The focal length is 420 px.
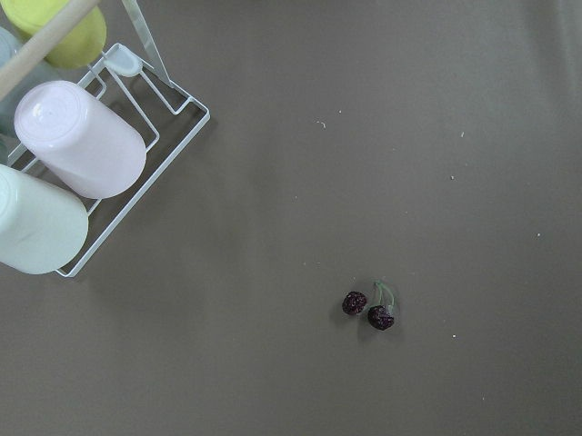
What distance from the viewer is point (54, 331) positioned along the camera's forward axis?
419 mm

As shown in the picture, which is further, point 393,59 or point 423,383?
point 393,59

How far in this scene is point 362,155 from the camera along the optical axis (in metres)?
0.480

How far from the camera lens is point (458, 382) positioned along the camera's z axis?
443mm

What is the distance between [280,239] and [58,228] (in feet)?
0.697

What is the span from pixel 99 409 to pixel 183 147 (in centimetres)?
27.8

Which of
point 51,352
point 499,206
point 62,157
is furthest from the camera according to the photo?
point 499,206

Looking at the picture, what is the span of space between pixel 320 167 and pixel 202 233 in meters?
0.149

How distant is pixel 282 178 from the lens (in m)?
0.467

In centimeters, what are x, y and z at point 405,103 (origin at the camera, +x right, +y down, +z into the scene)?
(13.3, -13.8, 49.6)

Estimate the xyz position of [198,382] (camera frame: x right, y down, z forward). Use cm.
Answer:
(-9.3, 16.2, 42.2)

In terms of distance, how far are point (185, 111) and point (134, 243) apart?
156 mm

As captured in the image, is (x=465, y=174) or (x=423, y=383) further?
(x=465, y=174)

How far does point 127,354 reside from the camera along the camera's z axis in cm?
42.1

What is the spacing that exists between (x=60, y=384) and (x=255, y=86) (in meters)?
0.371

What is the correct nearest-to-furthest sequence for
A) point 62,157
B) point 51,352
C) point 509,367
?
point 62,157
point 51,352
point 509,367

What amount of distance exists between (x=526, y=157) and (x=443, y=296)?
196mm

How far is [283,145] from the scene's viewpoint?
1.556 feet

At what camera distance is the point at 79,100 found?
0.300 metres

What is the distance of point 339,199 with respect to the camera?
46.9cm

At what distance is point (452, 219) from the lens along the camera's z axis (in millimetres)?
475

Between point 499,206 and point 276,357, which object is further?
point 499,206

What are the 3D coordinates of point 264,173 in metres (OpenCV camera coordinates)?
(-0.030, -0.052, 0.467)
